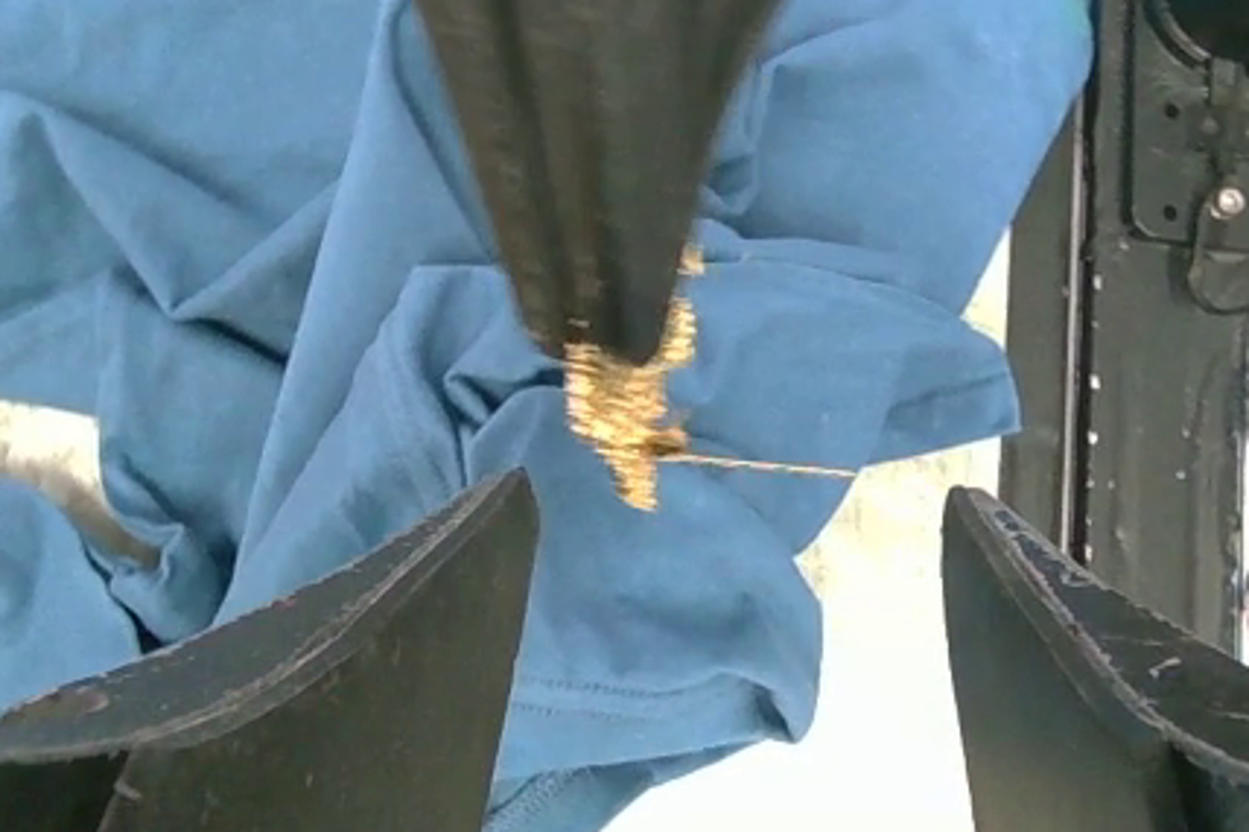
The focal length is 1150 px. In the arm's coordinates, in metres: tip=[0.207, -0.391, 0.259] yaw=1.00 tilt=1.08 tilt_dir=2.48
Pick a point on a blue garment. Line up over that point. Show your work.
Blue garment: pixel (164, 185)
Going straight down, the gripper lands at: (665, 550)
Gap right in the picture ≈ -0.155 m
Gap up in the picture ≈ 0.111 m
Picture right, in the arm's axes = (cos(yaw), sin(yaw)) = (cos(1.00), sin(1.00)) = (0.540, 0.841)
Picture up, in the arm's axes = (-sin(yaw), cos(yaw)) = (-0.841, 0.540)
Move = gap right · picture right + gap up · picture up = -0.155 · (0.540, 0.841) + 0.111 · (-0.841, 0.540) = (-0.177, -0.070) m
New position = tip + move = (0.207, -0.391) + (-0.177, -0.070) = (0.030, -0.461) m
Length of the move = √((-0.177)² + (-0.070)²) = 0.190 m
Lined up to begin with (within 0.02 m)? 0.190 ≥ 0.02, so no
